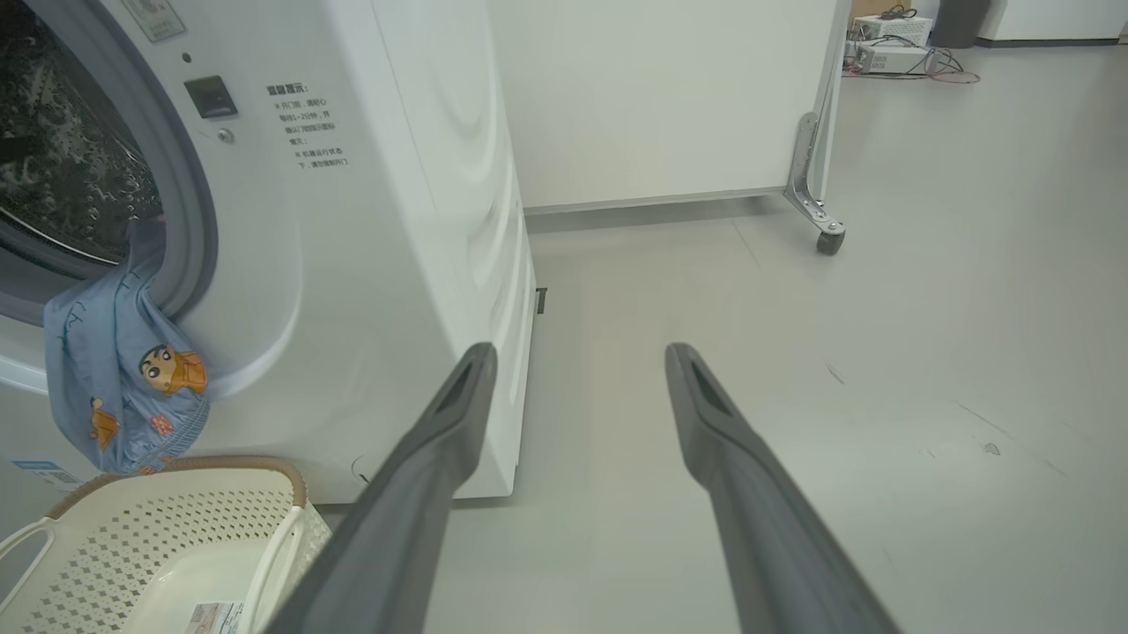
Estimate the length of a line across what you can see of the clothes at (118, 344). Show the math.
True span ≈ 17.3 cm
Edges: (102, 275), (148, 471)
Span in pixels = √((148 − 102)² + (471 − 275)²) = 201 px
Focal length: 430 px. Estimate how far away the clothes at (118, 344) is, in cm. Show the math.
Depth = focal length × true span / span in pixels = 430 × 17.3 / 201 = 37.0 cm
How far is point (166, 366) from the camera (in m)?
0.352
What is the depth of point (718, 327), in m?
0.774
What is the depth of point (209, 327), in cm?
36.6
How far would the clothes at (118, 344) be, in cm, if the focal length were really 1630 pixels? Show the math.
Depth = focal length × true span / span in pixels = 1630 × 17.3 / 201 = 140.3 cm
